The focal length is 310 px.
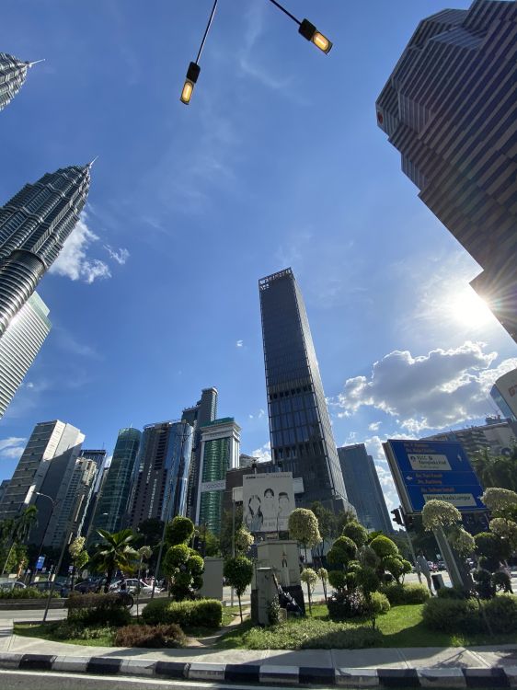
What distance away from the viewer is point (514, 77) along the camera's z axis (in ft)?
169

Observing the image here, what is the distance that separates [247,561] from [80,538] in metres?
13.2

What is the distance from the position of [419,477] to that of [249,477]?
104 feet

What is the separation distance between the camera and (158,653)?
8.85 meters

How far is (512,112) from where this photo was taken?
170 ft

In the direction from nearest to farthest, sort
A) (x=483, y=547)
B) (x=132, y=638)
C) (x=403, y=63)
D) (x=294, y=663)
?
(x=294, y=663)
(x=132, y=638)
(x=483, y=547)
(x=403, y=63)

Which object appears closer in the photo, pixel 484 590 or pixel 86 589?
pixel 484 590

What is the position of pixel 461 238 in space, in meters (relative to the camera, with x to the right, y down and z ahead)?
(47.93, -25.11, 74.25)

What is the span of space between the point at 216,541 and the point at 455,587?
75.1 m

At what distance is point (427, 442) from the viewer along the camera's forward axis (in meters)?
22.4

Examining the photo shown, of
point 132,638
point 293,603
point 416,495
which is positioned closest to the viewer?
point 132,638

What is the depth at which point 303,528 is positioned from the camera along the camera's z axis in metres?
19.5

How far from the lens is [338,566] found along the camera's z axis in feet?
77.8

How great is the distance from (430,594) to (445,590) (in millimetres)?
6258

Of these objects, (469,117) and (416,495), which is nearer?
(416,495)

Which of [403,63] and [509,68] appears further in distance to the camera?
[403,63]

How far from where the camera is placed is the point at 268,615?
490 inches

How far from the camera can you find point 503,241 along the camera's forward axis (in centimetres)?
6084

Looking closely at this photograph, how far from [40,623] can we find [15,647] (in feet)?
23.2

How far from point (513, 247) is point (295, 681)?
73.9m

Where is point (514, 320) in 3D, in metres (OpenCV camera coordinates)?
(47.06, -4.48, 57.72)

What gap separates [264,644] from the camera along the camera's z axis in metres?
9.30

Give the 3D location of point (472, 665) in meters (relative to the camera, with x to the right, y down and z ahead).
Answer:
(4.69, 7.03, 6.89)
